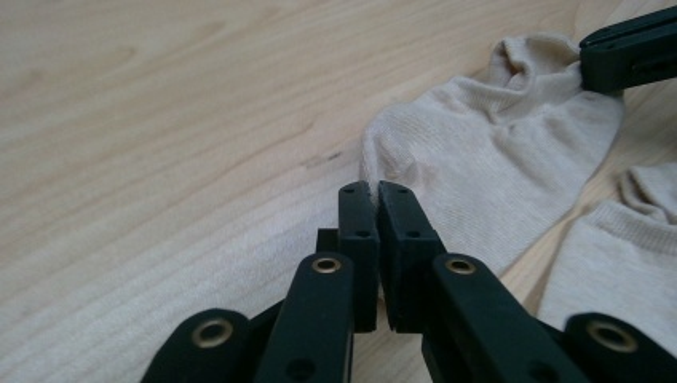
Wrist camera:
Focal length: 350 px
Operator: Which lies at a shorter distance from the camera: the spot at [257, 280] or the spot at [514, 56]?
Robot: The spot at [257, 280]
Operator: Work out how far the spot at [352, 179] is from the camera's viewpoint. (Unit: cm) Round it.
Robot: 14cm
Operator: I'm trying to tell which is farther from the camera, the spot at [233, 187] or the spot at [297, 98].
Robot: The spot at [297, 98]
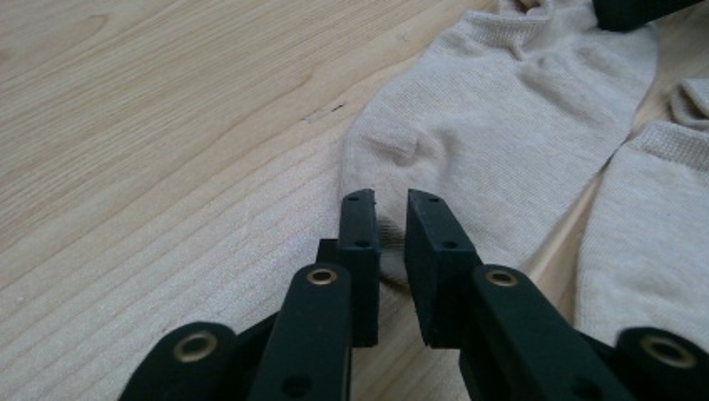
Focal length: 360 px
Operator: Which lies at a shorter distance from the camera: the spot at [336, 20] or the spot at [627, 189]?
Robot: The spot at [627, 189]
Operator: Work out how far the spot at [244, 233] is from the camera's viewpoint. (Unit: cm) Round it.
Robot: 12cm
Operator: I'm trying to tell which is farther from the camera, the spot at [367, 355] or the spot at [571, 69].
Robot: The spot at [571, 69]
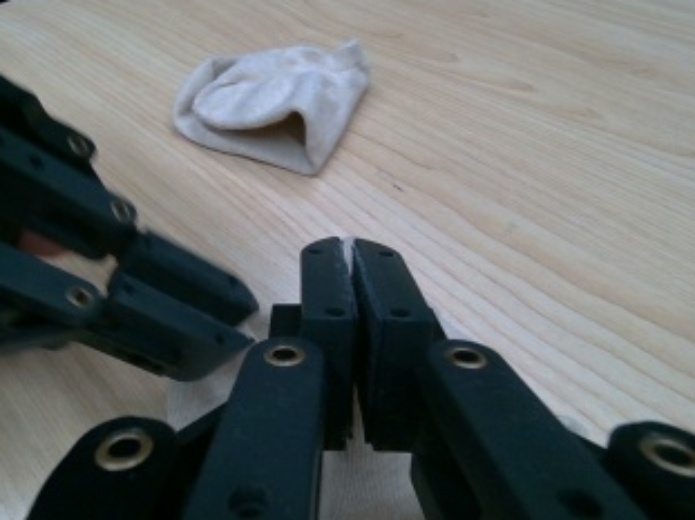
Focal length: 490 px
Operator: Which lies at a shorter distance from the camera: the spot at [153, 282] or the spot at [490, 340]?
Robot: The spot at [153, 282]
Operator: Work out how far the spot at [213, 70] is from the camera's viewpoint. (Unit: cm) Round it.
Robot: 25cm
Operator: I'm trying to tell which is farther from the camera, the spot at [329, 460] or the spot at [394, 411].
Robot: The spot at [329, 460]
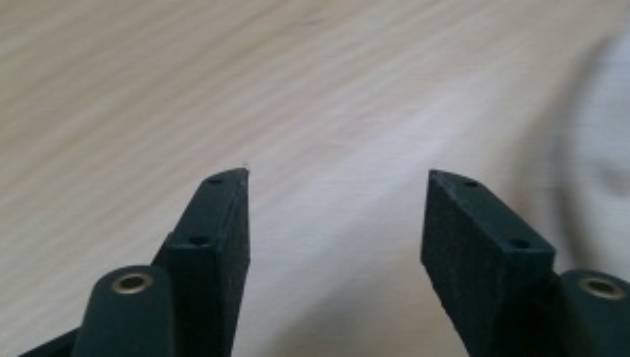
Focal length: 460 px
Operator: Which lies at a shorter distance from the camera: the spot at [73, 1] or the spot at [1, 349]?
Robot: The spot at [1, 349]
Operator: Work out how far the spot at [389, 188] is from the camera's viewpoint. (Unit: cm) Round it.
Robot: 15cm
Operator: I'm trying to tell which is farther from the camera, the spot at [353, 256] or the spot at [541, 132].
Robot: The spot at [541, 132]
